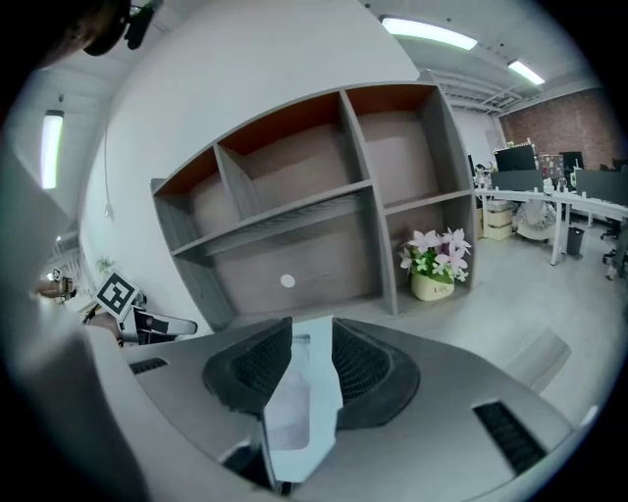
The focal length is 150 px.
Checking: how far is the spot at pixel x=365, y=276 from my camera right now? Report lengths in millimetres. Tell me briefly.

From where the picture was taken, the spot at pixel x=365, y=276 is about 464 mm away.

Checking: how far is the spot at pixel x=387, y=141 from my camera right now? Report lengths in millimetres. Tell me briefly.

From where the picture was taken, the spot at pixel x=387, y=141 is about 344 mm away.

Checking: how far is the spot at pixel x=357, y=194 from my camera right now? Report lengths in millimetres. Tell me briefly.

From where the picture was taken, the spot at pixel x=357, y=194 is about 383 mm away.

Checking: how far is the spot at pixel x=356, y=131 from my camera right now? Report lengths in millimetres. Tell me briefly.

From where the picture was taken, the spot at pixel x=356, y=131 is about 243 mm away.

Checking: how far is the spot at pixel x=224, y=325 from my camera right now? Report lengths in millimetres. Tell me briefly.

From where the picture was taken, the spot at pixel x=224, y=325 is about 504 mm away.

